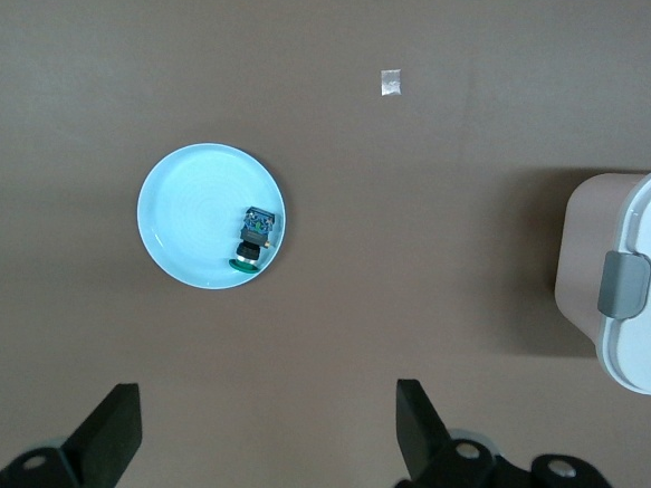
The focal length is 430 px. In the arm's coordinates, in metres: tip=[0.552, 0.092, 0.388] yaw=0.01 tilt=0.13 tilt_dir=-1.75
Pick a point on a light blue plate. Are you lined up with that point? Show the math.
Light blue plate: pixel (197, 197)
Spot straight below the gripper: (297, 207)
Gap right in the picture ≈ -0.127 m
Gap up in the picture ≈ 0.017 m
Picture right, in the arm's axes = (cos(yaw), sin(yaw)) = (cos(0.01), sin(0.01)) = (1.000, 0.010)
Picture up, in the arm's axes = (-sin(yaw), cos(yaw)) = (-0.010, 1.000)
Move = gap right * picture right + gap up * picture up = -0.127 * (1.000, 0.010) + 0.017 * (-0.010, 1.000) = (-0.127, 0.016) m
Goal = tip + move = (0.552, 0.092) + (-0.127, 0.016) = (0.425, 0.108) m
Distance to move = sqrt((-0.127)^2 + 0.016^2) = 0.128 m
Lined up (within 0.02 m)? 0.128 >= 0.02, so no
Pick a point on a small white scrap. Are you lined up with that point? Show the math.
Small white scrap: pixel (392, 75)
Spot straight below the gripper: (297, 207)
Gap right in the picture ≈ 0.118 m
Gap up in the picture ≈ 0.158 m
Picture right, in the arm's axes = (cos(yaw), sin(yaw)) = (cos(0.01), sin(0.01)) = (1.000, 0.010)
Picture up, in the arm's axes = (-sin(yaw), cos(yaw)) = (-0.010, 1.000)
Move = gap right * picture right + gap up * picture up = 0.118 * (1.000, 0.010) + 0.158 * (-0.010, 1.000) = (0.116, 0.159) m
Goal = tip + move = (0.552, 0.092) + (0.116, 0.159) = (0.668, 0.251) m
Distance to move = sqrt(0.116^2 + 0.159^2) = 0.197 m
Lined up (within 0.02 m)? 0.197 >= 0.02, so no
